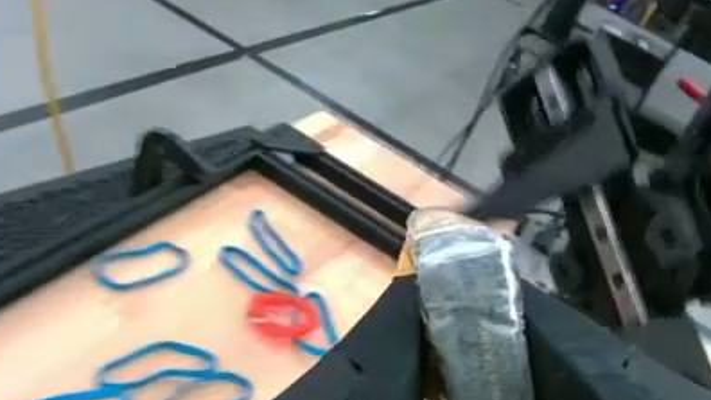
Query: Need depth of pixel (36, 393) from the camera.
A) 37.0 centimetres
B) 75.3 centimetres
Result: A
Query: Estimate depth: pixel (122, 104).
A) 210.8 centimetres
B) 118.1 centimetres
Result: A
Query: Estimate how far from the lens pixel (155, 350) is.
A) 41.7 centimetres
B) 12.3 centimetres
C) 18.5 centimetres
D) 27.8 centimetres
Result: A
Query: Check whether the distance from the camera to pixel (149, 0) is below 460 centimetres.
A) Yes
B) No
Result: A
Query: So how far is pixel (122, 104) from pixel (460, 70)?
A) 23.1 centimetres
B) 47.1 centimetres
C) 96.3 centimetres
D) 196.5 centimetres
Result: D
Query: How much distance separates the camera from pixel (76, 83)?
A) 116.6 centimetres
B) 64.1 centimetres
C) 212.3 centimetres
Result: C
